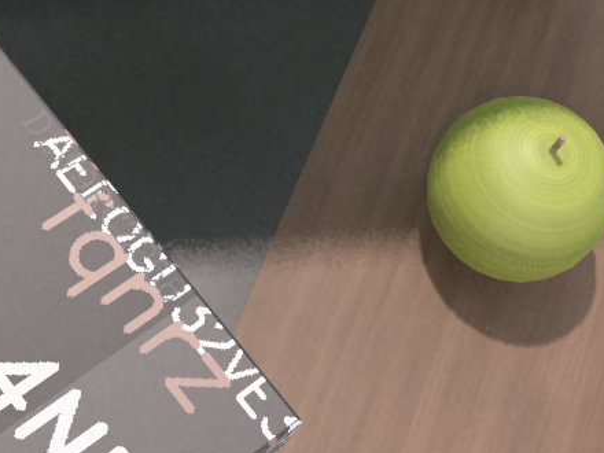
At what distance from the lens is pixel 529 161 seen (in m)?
0.47

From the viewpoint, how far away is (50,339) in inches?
9.37

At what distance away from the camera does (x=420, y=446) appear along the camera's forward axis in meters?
0.48

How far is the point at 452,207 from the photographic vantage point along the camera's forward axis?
0.48 meters

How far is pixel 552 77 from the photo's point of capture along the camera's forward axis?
55.8 cm

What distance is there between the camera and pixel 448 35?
55.5 cm

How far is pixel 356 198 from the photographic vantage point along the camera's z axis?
51.8 centimetres
